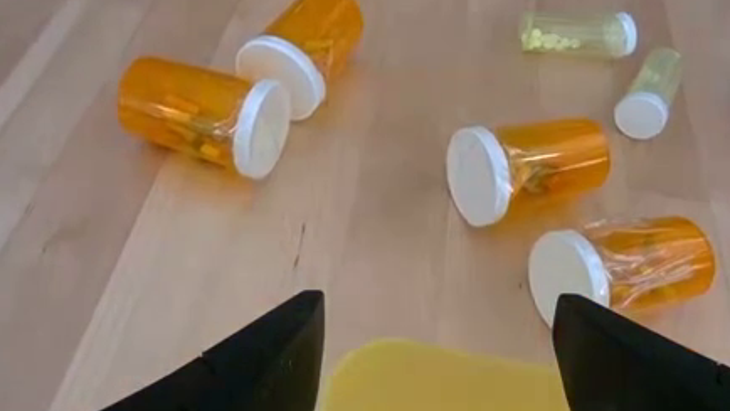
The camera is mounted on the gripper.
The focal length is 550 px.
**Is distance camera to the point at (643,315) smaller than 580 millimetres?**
Yep

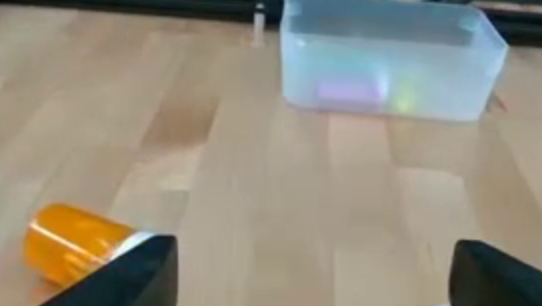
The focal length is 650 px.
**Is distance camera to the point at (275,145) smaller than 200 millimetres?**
Nope

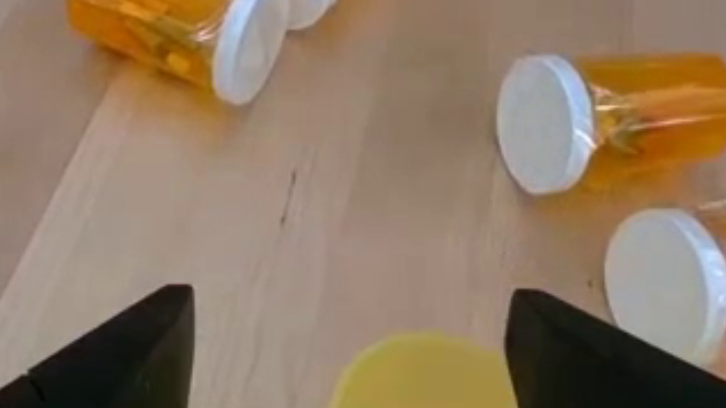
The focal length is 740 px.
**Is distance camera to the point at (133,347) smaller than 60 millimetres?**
Nope

